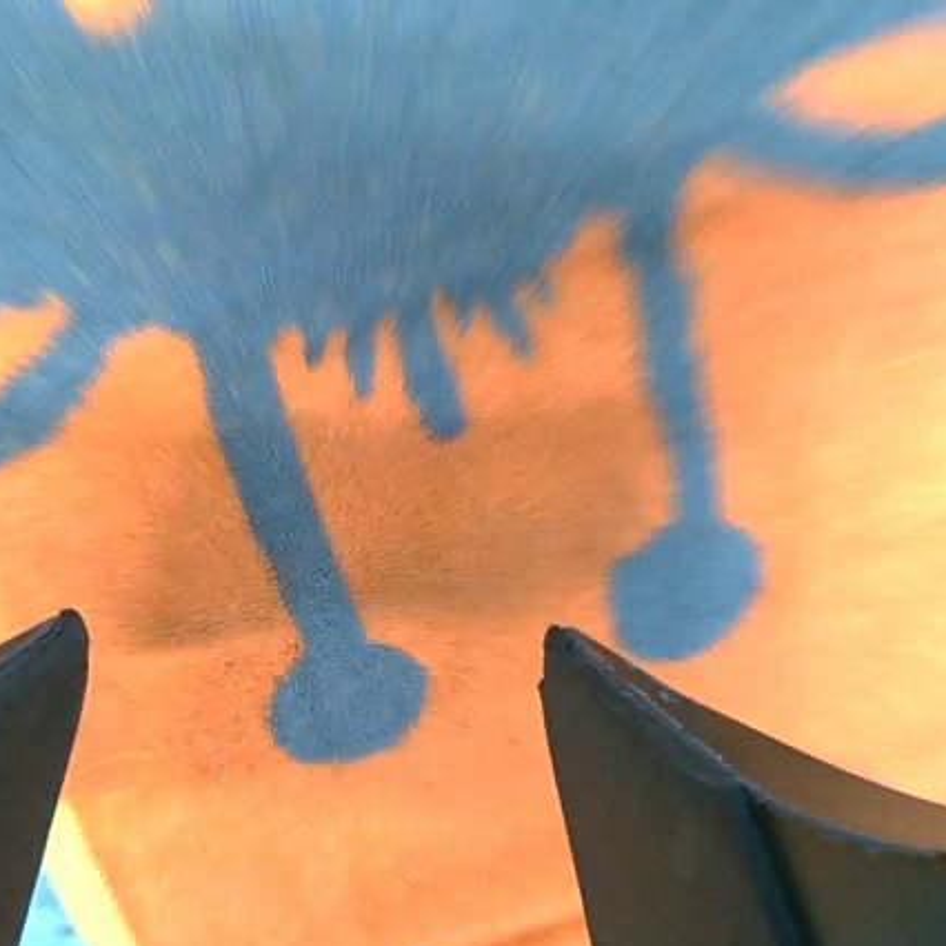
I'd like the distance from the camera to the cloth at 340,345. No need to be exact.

It's roughly 7 inches from the lens.

